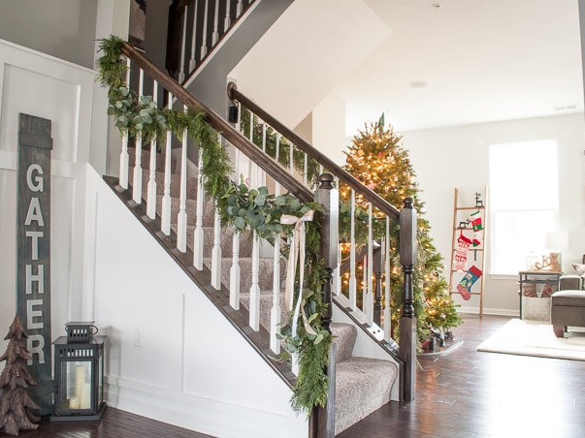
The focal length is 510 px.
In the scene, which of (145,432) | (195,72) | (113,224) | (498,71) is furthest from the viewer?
(498,71)

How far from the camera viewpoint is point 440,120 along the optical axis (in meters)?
8.50

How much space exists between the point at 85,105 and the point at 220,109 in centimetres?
121

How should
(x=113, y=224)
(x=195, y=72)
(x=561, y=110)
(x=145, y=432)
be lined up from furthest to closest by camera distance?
(x=561, y=110), (x=195, y=72), (x=113, y=224), (x=145, y=432)

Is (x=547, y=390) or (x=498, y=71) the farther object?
(x=498, y=71)

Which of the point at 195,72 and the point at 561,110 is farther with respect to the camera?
the point at 561,110

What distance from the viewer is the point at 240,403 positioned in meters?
2.46

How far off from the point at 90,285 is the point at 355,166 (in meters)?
2.87

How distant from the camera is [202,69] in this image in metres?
4.30

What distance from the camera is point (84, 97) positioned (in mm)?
3193

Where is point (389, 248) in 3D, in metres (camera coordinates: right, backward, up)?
(0.68, -3.59, -0.21)

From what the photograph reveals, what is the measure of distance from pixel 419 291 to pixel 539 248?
17.9 ft

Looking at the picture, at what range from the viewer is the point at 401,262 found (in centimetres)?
332

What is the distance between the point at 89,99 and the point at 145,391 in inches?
72.8

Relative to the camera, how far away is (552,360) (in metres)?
4.59

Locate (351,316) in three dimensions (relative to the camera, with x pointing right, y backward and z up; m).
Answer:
(0.40, -3.47, -0.67)

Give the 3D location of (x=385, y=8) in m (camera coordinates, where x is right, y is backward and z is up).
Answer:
(0.84, -4.59, 1.91)

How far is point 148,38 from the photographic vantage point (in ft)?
17.5

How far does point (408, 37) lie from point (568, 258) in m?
4.54

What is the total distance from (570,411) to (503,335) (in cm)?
306

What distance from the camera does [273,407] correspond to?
236 cm

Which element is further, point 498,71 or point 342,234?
point 498,71

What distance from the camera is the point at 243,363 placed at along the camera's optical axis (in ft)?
8.04
